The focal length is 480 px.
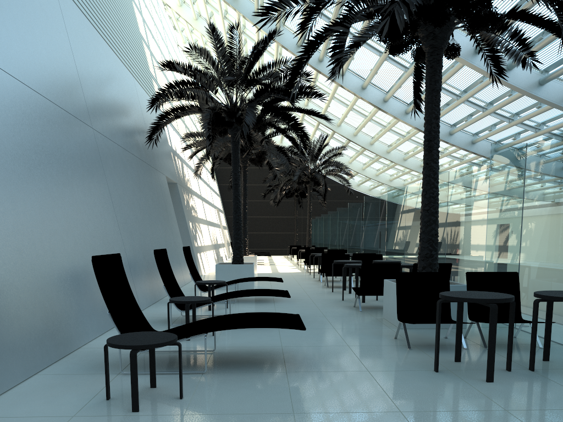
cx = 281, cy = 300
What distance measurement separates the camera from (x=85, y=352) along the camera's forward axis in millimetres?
5576

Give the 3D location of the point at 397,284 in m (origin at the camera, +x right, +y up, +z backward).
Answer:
(1.52, 0.21, -6.25)

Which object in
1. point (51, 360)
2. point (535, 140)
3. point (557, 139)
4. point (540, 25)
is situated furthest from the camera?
point (540, 25)

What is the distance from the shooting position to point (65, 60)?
25.1ft

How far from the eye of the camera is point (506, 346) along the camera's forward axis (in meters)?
5.86

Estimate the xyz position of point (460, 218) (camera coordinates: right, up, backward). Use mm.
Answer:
(3367, 1539, -9020)

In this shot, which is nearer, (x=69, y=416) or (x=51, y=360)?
(x=69, y=416)

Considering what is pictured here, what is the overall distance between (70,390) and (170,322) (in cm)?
309

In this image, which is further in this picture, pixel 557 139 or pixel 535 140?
pixel 535 140

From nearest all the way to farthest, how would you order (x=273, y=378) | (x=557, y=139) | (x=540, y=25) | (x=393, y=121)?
(x=273, y=378), (x=557, y=139), (x=540, y=25), (x=393, y=121)

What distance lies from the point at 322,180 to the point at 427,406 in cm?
2138

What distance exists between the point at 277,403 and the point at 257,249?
34035 mm

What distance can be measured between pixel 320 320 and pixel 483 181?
3.64 m

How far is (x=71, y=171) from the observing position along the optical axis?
22.4ft

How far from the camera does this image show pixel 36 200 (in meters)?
5.52

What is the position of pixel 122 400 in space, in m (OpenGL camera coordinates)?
(-1.30, -0.82, -3.91)

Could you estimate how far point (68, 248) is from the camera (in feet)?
20.1

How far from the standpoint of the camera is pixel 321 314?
8420mm

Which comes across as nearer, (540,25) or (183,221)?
(540,25)

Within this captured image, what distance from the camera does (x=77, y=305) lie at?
6.01m

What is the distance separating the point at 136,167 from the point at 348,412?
9.04 m

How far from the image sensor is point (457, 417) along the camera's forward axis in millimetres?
3552

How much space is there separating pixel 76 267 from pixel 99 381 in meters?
2.33
